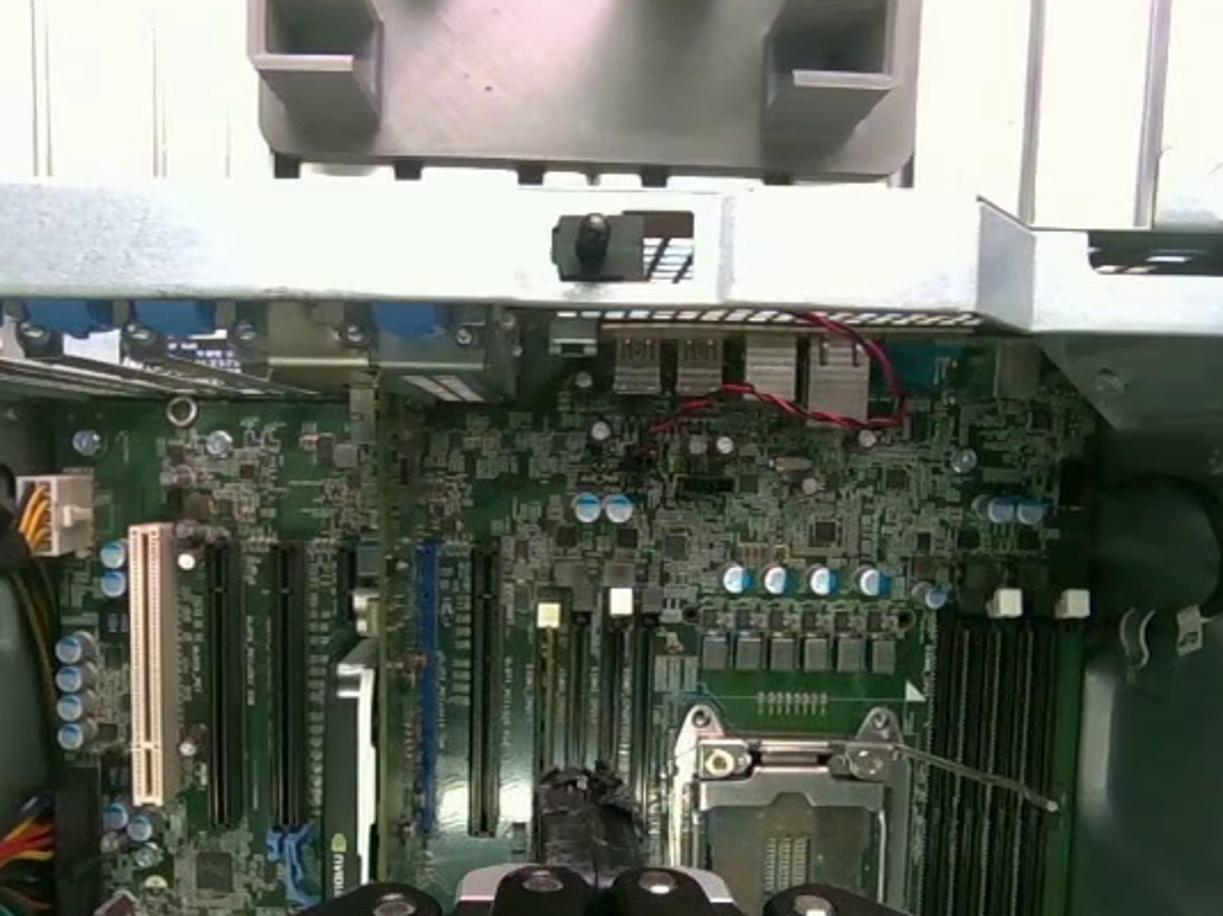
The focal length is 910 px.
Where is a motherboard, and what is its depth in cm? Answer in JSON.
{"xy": [782, 626], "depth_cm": 27.9}
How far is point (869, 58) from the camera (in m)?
0.250
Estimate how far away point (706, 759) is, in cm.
27.9
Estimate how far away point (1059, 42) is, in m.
0.280
